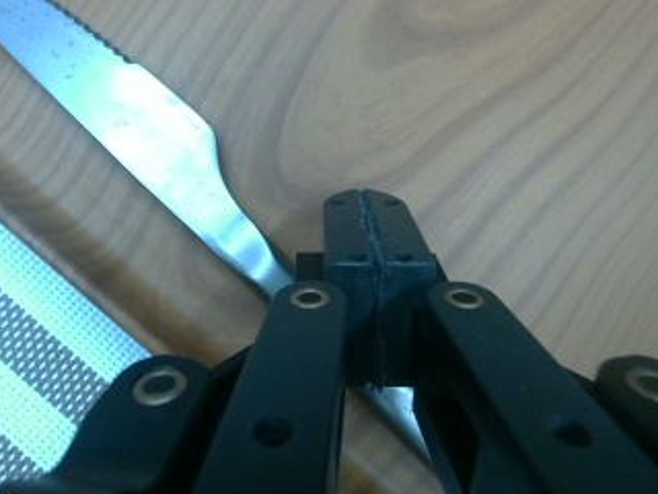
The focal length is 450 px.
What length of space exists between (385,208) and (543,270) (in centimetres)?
5.3

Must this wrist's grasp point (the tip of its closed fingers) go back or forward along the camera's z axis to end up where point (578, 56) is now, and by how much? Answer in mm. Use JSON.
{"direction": "forward", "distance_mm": 19}

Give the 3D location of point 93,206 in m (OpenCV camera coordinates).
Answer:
(-0.056, -0.010, 0.107)

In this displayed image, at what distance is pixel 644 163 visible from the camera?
0.12 m

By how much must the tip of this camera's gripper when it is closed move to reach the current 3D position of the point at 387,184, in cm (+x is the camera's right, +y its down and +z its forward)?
(1.1, -1.2, 0.9)

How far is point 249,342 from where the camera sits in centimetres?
10.8

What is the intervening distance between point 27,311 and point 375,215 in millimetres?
84

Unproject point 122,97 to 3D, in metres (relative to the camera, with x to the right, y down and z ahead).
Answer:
(-0.051, -0.037, 0.111)

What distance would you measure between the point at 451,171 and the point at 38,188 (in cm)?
10.3

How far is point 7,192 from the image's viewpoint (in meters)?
0.10

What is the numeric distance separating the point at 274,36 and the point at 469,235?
74 mm

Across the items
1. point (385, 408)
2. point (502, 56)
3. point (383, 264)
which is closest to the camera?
point (383, 264)

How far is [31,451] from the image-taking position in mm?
101

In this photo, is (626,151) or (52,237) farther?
(626,151)

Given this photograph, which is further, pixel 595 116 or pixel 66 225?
pixel 595 116

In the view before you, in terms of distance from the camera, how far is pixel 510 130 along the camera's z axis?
0.402 ft

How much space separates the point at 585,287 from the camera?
12.0 centimetres

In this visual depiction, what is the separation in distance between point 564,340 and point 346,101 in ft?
0.28

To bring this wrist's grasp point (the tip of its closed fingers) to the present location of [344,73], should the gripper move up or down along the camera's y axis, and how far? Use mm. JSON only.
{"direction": "up", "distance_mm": 42}

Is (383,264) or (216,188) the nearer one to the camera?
(383,264)

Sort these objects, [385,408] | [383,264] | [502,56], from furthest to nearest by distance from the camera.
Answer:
[502,56] > [385,408] > [383,264]

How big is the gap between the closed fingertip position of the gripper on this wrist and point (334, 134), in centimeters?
2.6

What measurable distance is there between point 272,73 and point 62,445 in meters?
0.10

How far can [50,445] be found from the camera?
10.1 cm

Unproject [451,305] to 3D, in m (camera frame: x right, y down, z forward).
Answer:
(0.020, 0.010, 0.074)

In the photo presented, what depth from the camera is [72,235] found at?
105 mm

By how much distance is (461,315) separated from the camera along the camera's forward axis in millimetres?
71
